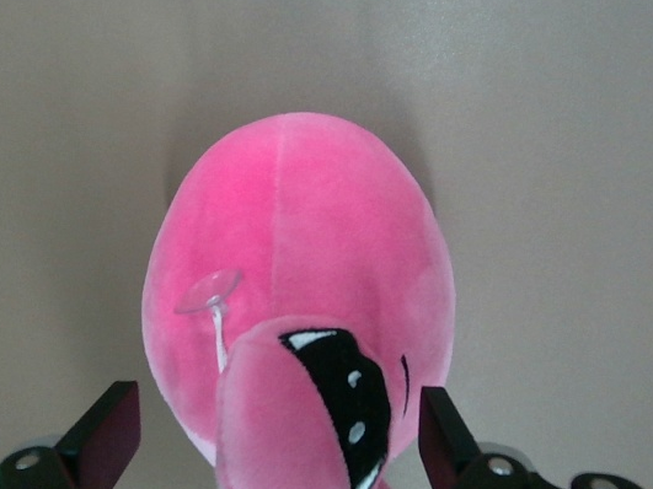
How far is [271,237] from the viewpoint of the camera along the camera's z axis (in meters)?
0.168

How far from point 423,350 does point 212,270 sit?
8.4 centimetres

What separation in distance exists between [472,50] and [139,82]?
0.184 m

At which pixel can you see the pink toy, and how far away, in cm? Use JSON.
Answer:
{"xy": [295, 243], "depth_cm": 16.6}

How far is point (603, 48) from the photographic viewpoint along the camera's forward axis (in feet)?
0.777

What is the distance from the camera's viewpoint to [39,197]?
29.6cm

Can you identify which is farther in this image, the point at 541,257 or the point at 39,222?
the point at 39,222

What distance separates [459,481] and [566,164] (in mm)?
204

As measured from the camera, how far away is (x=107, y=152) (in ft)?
0.925

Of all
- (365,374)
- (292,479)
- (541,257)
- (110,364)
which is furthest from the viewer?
(110,364)

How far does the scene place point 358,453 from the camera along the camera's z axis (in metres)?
0.129

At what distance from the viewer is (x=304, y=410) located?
121 mm

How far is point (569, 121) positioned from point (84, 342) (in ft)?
1.094

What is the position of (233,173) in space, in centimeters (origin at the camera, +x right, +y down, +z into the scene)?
(-3.7, -2.8, 18.6)

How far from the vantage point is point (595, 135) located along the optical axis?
0.819 feet

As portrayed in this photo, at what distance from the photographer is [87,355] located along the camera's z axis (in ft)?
1.086

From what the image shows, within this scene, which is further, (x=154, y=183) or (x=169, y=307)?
(x=154, y=183)

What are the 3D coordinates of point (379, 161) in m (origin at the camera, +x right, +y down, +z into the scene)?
(0.021, -0.034, 0.196)
